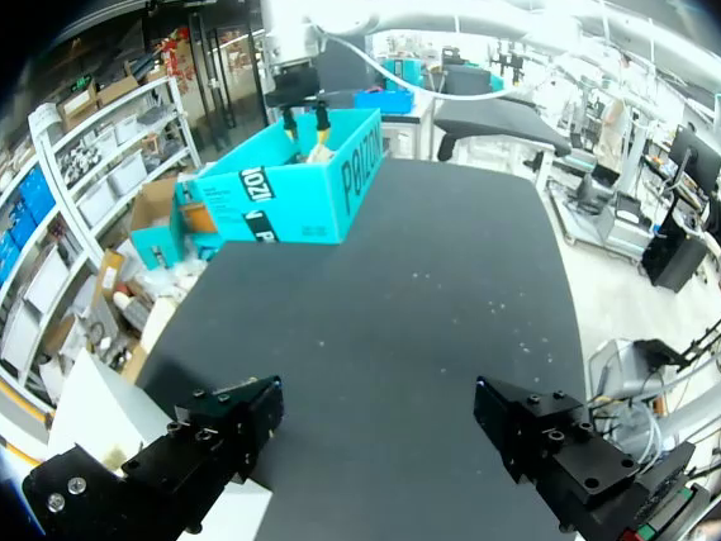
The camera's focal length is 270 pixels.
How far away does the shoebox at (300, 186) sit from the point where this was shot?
402 mm
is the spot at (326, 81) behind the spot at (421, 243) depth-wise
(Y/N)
Y
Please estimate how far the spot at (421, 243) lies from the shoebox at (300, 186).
225 mm
